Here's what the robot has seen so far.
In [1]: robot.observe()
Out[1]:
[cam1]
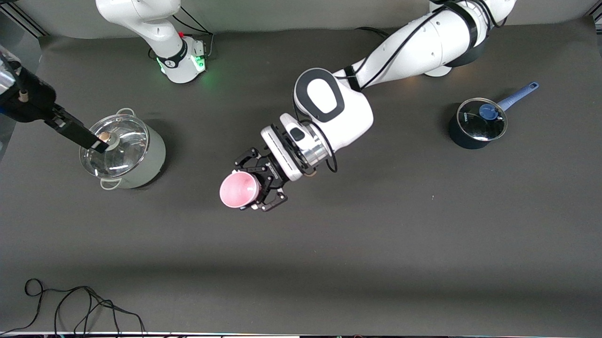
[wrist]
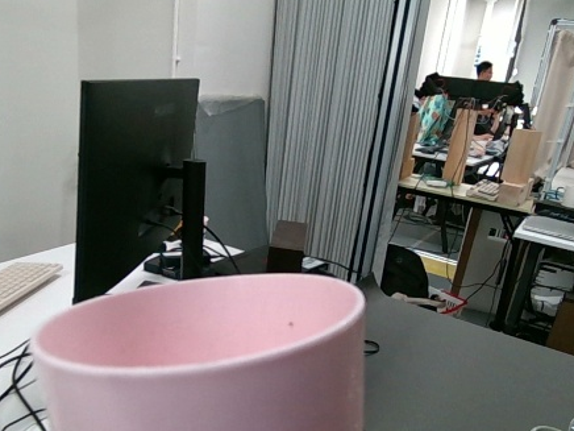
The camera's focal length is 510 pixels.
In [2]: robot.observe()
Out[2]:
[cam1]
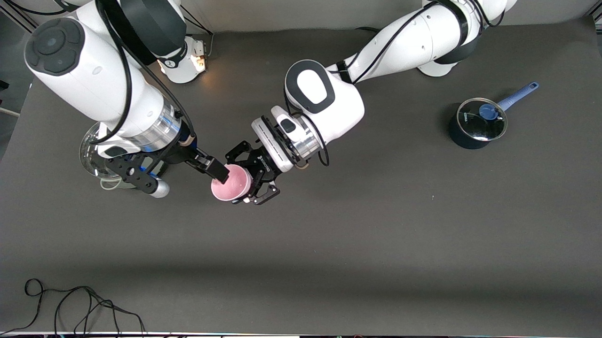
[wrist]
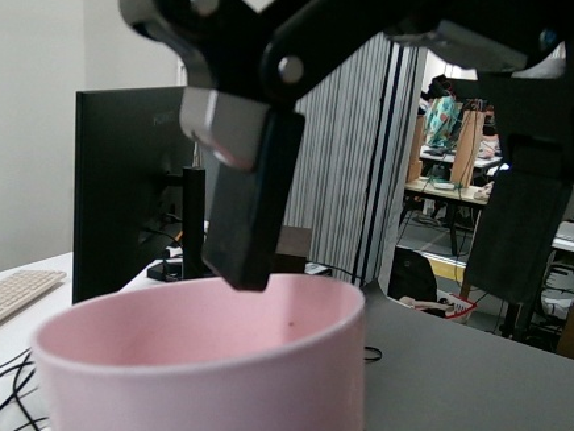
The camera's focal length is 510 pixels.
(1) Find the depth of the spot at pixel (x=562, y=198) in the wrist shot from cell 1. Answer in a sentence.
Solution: It's roughly 8.0 ft from the lens.
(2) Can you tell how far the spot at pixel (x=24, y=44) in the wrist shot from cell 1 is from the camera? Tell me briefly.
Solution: About 7.4 ft.
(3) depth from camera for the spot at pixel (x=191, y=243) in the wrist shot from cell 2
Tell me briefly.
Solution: About 3.1 ft from the camera.
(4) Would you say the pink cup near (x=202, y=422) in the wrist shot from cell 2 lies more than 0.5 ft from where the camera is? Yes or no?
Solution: no
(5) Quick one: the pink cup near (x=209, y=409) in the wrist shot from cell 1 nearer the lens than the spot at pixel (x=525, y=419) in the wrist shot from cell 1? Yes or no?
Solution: yes
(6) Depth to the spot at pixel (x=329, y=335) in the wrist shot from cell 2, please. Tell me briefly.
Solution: Around 0.3 ft.
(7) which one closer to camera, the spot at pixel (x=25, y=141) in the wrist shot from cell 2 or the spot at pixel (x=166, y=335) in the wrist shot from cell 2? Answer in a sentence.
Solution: The spot at pixel (x=166, y=335) in the wrist shot from cell 2 sits closer.
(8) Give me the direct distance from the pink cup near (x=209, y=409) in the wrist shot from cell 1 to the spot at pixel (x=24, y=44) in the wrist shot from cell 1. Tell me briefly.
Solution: About 8.5 ft apart.
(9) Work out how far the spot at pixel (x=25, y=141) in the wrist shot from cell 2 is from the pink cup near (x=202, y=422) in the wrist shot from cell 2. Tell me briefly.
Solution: Roughly 8.4 ft in a straight line.
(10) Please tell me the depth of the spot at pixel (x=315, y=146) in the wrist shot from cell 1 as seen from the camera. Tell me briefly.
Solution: Depth: 8.3 ft.
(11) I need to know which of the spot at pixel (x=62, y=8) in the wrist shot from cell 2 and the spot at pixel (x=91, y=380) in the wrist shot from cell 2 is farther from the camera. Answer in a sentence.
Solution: The spot at pixel (x=62, y=8) in the wrist shot from cell 2 is further.
